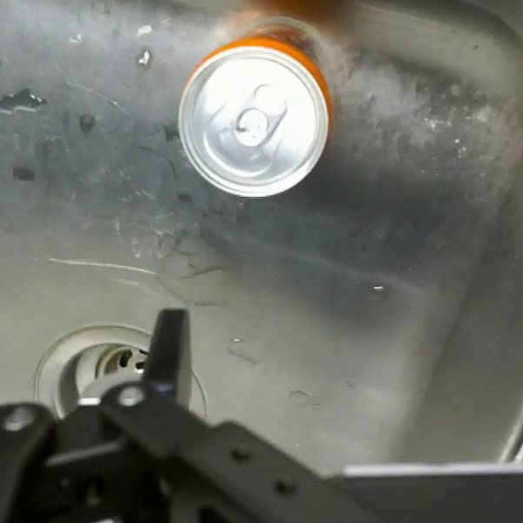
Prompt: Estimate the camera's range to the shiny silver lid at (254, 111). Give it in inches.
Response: Approximately 9.0 in.

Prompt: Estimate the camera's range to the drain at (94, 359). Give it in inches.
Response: Approximately 16.1 in.

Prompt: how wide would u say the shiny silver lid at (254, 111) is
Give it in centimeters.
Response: Approximately 5.4 cm.

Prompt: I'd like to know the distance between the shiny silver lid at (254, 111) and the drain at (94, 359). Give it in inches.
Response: Approximately 9.4 in.

